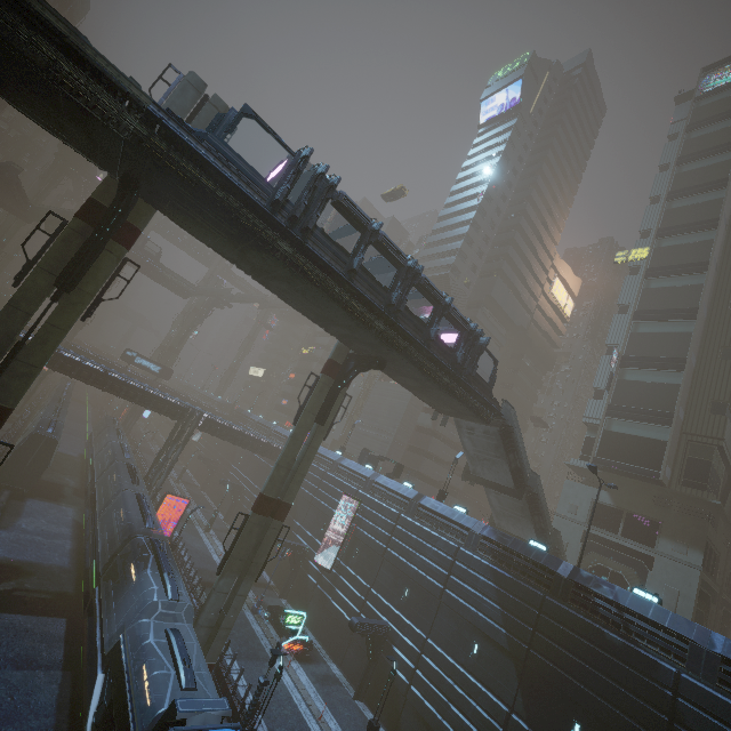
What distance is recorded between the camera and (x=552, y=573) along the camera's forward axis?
846 inches

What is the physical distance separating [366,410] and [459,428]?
97.2 ft

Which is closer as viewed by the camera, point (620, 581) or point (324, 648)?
point (324, 648)

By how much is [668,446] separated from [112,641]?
143 feet

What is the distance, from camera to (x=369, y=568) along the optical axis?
98.5 ft

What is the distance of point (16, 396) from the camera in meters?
14.5

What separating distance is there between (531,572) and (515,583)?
1156 mm

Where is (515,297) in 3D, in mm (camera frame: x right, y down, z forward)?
(25401, -11493, 61812)

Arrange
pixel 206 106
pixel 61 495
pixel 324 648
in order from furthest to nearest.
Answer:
pixel 61 495 > pixel 324 648 > pixel 206 106

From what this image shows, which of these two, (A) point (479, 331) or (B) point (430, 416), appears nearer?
(A) point (479, 331)

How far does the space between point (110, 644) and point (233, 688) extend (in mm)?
6599

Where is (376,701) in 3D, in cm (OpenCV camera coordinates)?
(73, 2252, 2447)

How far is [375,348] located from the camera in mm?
20844

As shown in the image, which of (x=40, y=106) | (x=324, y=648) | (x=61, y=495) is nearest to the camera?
(x=40, y=106)

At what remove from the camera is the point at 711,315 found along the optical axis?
128ft

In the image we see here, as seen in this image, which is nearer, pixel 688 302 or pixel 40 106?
pixel 40 106

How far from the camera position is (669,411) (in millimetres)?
35281

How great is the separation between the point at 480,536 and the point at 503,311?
41529 mm

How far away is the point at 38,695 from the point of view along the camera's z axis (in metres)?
16.5

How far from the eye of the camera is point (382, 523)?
31062 mm

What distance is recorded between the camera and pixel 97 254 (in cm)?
1563

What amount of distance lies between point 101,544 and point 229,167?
25455 mm

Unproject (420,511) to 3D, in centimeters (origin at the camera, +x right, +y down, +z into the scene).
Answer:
(453, 1191, 2989)
